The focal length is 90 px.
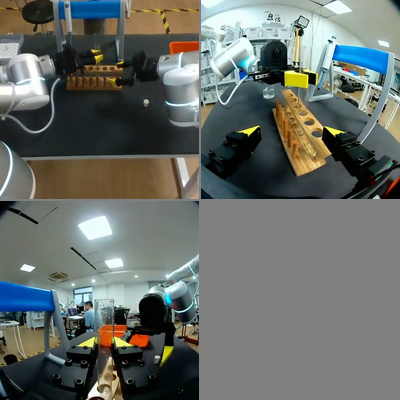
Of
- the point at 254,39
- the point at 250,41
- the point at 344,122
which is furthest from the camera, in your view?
the point at 250,41

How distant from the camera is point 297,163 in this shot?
145 mm

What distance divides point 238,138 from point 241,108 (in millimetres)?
320

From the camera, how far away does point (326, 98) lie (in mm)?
452

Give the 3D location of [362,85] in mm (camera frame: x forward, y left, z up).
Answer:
(3118, -2785, 579)

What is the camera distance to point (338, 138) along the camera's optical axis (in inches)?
2.71

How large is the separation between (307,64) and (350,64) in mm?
3428

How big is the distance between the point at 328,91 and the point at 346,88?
1.05m

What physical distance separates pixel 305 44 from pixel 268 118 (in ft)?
8.29

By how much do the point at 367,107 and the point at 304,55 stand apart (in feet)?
8.13

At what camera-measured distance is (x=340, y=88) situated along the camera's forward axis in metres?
2.95

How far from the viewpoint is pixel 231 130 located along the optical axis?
198mm

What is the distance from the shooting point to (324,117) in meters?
0.31

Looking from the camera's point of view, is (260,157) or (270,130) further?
(270,130)

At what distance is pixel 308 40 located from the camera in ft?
7.04

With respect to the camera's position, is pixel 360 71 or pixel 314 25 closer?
pixel 314 25

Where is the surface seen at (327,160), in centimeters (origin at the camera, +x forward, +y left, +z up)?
(16.4, -6.7, -14.4)

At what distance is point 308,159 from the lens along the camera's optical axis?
154 mm

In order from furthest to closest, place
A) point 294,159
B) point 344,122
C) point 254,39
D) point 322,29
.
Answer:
point 322,29 > point 254,39 > point 344,122 > point 294,159

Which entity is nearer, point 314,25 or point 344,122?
point 344,122

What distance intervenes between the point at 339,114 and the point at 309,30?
106.54 inches

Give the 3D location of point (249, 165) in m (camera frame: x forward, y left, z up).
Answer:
(0.127, 0.107, -0.148)

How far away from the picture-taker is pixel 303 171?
0.13m
